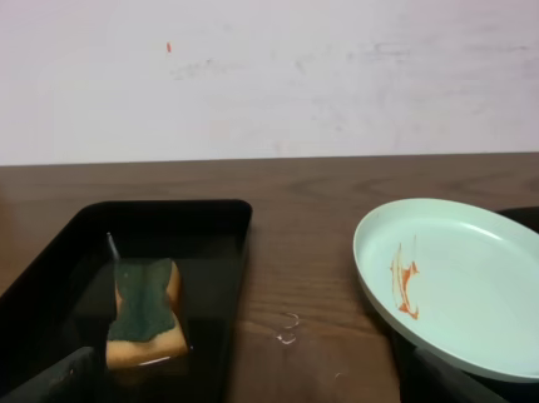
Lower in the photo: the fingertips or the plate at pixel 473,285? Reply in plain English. The fingertips are lower in the photo.
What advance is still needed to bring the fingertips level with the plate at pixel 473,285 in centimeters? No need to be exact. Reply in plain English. Roughly 19 centimetres.
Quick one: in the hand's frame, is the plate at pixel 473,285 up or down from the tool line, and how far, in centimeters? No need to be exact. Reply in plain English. Move 11 centimetres down.
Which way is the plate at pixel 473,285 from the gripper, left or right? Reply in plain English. The answer is right.
